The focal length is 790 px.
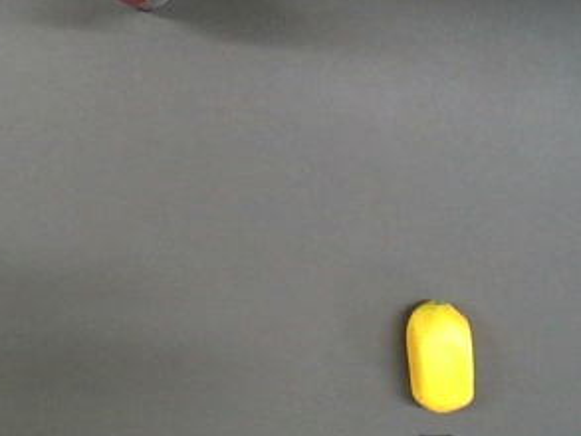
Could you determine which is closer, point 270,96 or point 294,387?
point 270,96

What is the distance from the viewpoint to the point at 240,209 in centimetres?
58.5

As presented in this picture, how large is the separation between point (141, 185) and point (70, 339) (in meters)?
0.133

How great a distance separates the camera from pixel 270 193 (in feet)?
1.915

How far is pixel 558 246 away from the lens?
1.980 ft

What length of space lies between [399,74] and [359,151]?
0.063 meters

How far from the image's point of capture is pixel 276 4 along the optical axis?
0.560 meters

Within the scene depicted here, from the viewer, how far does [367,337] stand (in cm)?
60.8

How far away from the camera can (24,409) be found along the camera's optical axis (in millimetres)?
607

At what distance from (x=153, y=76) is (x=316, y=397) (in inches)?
10.76

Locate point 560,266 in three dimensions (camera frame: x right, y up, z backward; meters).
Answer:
(0.200, -0.036, -0.606)

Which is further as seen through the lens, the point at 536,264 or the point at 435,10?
the point at 536,264

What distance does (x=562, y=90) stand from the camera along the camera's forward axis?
0.582 metres

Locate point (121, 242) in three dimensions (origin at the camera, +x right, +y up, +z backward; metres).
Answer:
(-0.127, -0.019, -0.585)

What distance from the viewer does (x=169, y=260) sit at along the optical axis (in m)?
0.590

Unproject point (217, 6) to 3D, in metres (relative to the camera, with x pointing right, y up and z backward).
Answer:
(-0.053, 0.152, -0.557)

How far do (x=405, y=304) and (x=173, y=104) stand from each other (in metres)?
0.230

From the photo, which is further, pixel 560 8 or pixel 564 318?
pixel 564 318

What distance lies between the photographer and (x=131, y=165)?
1.887 ft

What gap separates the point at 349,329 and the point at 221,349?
0.099 meters

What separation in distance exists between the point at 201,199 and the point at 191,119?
59 mm
